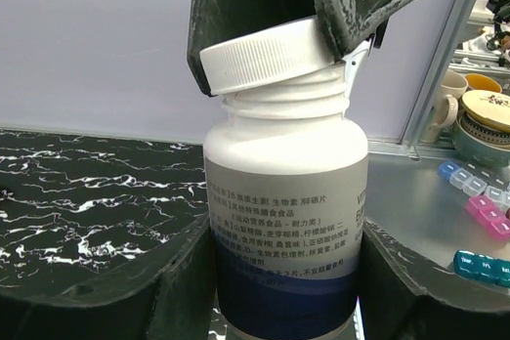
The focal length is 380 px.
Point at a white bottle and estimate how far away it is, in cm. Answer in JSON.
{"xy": [285, 163], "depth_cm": 9.7}
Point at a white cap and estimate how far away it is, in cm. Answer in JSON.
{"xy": [287, 51], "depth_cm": 9.0}
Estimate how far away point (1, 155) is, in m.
0.639
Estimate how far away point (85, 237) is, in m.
0.534
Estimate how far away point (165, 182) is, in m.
0.641
